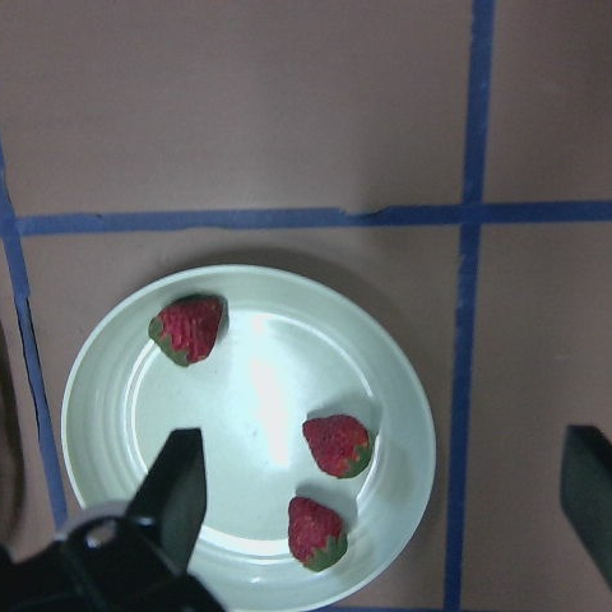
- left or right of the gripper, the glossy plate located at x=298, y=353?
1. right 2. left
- 2.
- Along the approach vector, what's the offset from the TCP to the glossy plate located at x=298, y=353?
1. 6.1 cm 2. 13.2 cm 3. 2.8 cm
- 2.
